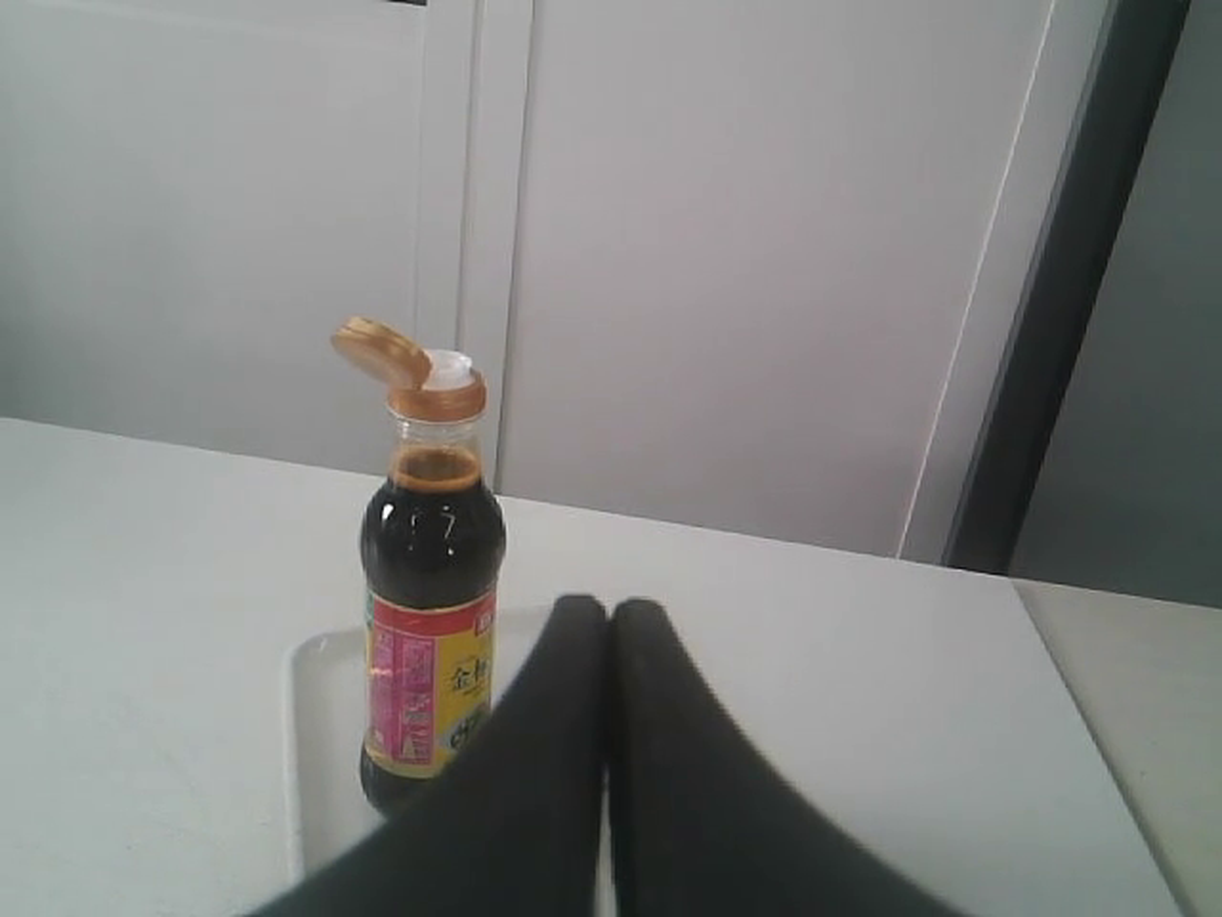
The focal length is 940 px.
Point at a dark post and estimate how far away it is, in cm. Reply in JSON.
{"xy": [1060, 287], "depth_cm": 101.5}
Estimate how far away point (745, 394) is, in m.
1.165
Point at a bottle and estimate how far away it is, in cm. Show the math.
Position in the image: (434, 633)
Edges: (364, 565), (503, 557)
Apparent size = sqrt((503 - 364)**2 + (565 - 557)**2) = 139 px
True size ~ 6.0 cm
Depth = focal length * true size / apparent size = 940 * 6.0 / 139 = 40.6 cm
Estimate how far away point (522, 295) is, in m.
1.152
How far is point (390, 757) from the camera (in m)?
0.438
